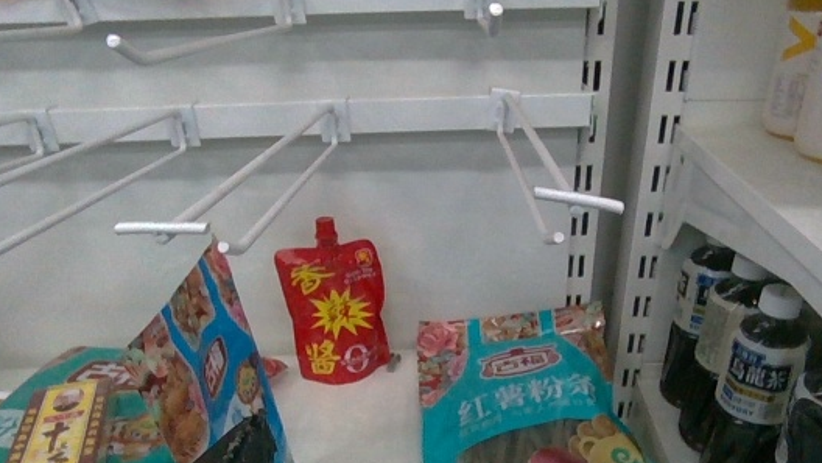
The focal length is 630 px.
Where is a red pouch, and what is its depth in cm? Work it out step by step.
Pixel: (329, 281)
Edge pixels: (289, 311), (383, 288)
Span in the image = √((383 - 289)² + (311 - 288)²) = 97 px
Actual span ≈ 9.3 cm
Depth = focal length × actual span / span in the image = 630 × 9.3 / 97 = 60.4 cm
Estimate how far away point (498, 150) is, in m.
0.600
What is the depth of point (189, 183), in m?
0.592
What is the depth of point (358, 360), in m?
0.646
